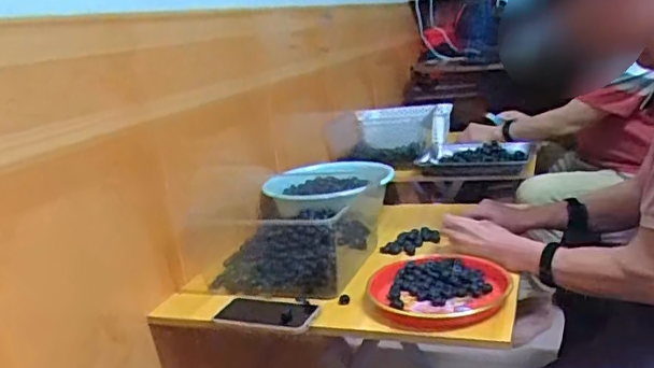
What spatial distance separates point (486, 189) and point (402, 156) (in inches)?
11.32

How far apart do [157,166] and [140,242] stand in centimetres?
13.3

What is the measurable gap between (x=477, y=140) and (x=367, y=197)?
0.401m

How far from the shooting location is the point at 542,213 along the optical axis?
1.094 metres

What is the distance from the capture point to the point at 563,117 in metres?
1.361

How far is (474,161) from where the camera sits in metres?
1.471

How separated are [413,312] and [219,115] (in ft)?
2.705

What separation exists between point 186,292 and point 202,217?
0.449 feet

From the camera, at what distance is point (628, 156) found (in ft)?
4.826

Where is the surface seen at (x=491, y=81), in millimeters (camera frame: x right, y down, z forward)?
(509, -319, 1848)

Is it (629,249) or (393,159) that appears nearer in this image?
(629,249)

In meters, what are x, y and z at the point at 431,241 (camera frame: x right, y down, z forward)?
(0.192, 0.106, 1.092)

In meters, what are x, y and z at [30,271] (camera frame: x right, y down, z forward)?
(-0.395, 0.117, 0.794)

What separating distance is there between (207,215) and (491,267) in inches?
20.41

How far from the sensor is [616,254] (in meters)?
0.840

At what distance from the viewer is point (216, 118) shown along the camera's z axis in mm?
1504

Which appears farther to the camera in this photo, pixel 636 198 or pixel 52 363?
pixel 636 198

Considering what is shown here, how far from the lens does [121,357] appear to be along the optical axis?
2.925 ft

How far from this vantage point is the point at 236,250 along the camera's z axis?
3.559 feet

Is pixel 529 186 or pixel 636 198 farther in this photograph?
pixel 529 186

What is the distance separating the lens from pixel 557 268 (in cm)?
88.2

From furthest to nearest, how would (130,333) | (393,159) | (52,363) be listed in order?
(393,159) → (130,333) → (52,363)

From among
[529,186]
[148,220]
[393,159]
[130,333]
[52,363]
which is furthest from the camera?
[393,159]
